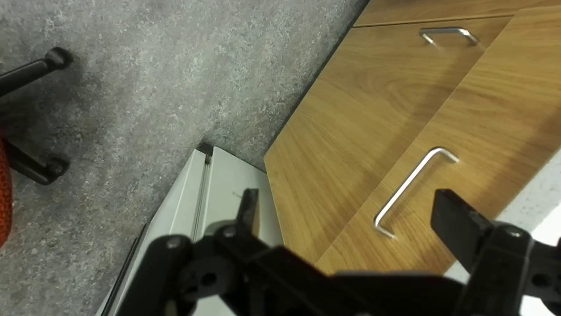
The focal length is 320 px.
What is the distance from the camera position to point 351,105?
625mm

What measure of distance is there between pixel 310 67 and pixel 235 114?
28.5 centimetres

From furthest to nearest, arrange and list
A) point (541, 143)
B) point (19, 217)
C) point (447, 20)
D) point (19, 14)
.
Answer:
point (19, 217) > point (19, 14) > point (447, 20) > point (541, 143)

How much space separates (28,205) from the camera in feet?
3.565

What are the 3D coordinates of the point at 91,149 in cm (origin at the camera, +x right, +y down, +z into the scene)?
(-61.8, -2.8, 104.7)

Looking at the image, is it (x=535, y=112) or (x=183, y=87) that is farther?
(x=183, y=87)

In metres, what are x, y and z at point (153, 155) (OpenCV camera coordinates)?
(-0.429, -0.010, 1.074)

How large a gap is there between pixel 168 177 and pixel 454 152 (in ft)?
3.154

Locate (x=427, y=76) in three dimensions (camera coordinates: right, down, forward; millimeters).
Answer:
(207, -116, 456)

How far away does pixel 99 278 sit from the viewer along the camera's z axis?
121.2 centimetres

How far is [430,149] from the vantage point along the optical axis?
33.8 centimetres

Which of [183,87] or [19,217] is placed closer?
[183,87]

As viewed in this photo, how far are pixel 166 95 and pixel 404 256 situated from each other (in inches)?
35.17

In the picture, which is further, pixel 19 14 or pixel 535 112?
pixel 19 14

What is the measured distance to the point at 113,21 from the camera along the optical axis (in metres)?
0.924

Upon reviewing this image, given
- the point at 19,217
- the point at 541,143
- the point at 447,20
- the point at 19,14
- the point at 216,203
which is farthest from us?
the point at 19,217

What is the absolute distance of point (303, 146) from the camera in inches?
28.85

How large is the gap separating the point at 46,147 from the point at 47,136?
0.039 m

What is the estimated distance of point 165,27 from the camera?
942 mm

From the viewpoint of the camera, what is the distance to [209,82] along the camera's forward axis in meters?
1.009

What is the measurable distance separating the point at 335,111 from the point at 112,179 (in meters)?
0.816

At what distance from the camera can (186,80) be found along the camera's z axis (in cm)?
100.1

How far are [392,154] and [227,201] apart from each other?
43.5cm
